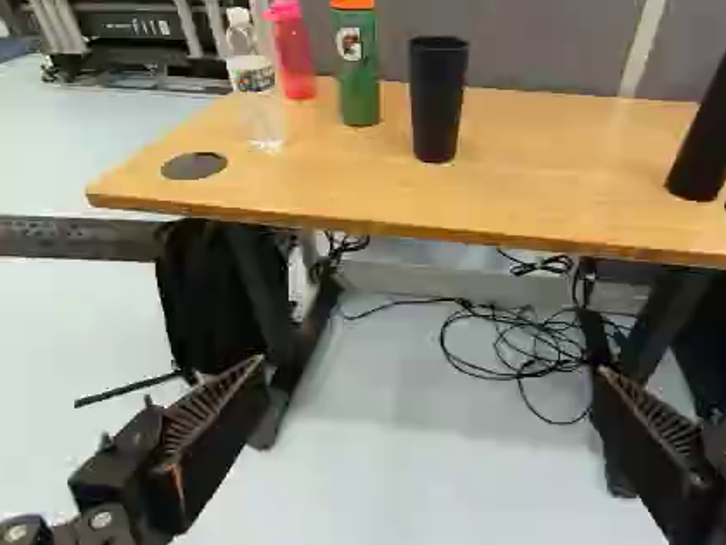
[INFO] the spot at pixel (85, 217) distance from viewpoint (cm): 190
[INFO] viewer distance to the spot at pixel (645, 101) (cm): 84
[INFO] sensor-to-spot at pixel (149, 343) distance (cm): 138
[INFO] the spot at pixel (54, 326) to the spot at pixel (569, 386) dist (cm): 160
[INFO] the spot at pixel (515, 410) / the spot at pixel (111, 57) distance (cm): 351
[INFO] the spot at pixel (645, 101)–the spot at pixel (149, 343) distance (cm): 151
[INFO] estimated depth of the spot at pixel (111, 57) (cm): 315
